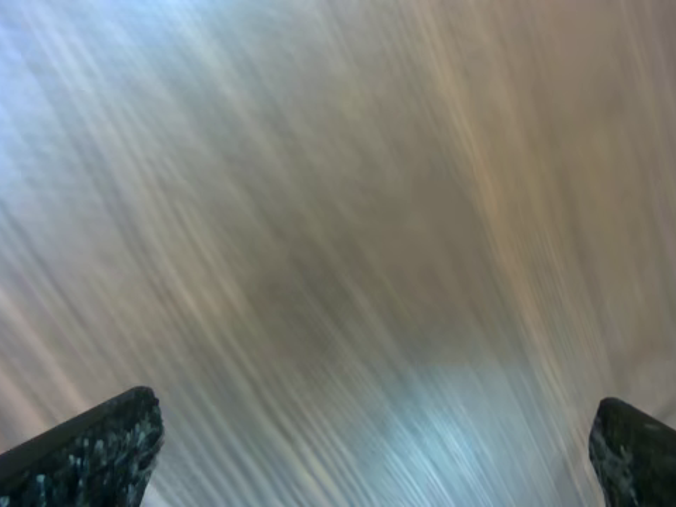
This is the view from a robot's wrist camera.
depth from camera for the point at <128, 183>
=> 19.5 centimetres
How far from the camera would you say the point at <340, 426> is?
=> 24.8 centimetres
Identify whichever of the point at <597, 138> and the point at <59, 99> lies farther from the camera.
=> the point at <597, 138>
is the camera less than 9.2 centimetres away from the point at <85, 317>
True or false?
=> false
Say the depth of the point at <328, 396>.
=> 24.2 centimetres
